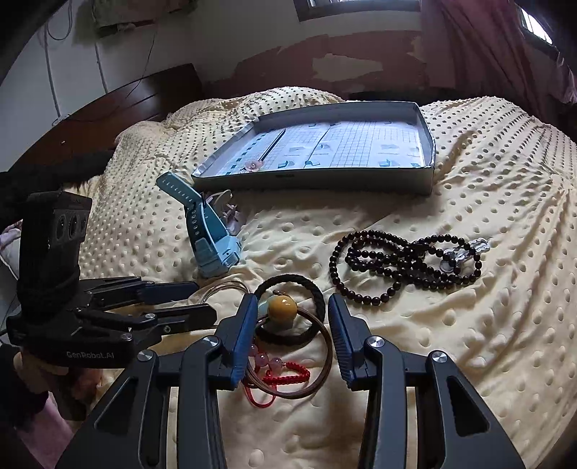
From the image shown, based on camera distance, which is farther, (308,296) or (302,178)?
(302,178)

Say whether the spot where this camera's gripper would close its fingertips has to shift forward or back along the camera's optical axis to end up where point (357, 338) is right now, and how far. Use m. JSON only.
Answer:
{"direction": "back", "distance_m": 0.048}

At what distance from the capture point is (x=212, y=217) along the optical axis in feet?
0.65

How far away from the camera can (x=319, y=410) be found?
8.7cm

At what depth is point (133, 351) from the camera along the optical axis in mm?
83

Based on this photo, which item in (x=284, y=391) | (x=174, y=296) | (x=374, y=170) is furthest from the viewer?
(x=374, y=170)

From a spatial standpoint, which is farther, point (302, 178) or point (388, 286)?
point (302, 178)

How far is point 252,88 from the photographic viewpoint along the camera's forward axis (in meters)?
1.17

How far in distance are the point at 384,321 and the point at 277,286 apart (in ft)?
0.27

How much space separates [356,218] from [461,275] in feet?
0.35

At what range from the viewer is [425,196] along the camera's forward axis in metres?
0.19

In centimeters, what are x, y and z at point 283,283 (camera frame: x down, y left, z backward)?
(3.0, 0.4, -16.7)

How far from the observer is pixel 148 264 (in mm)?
213

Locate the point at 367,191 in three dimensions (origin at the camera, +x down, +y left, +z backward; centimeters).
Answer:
(-5.5, -8.1, -21.8)

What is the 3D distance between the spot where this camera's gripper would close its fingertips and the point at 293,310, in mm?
3

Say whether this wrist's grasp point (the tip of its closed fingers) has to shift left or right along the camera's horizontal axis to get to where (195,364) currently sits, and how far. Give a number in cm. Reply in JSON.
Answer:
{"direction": "left", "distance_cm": 3.2}

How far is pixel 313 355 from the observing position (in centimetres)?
11.4

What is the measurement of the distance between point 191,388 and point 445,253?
0.16 meters

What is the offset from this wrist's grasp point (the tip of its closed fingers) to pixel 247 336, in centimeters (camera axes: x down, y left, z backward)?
(0.3, 1.9, 4.2)

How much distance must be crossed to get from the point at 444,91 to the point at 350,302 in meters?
1.08

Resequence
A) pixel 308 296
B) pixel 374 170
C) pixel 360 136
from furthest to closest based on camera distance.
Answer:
pixel 360 136, pixel 374 170, pixel 308 296

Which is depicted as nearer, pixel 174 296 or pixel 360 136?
pixel 174 296

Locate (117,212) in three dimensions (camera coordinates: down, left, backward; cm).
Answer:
(-5.4, 29.8, -29.7)

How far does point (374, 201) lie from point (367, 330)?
154 millimetres

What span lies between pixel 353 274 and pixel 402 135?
0.870ft

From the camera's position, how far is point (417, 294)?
0.12 meters

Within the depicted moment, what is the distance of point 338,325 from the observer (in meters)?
0.09
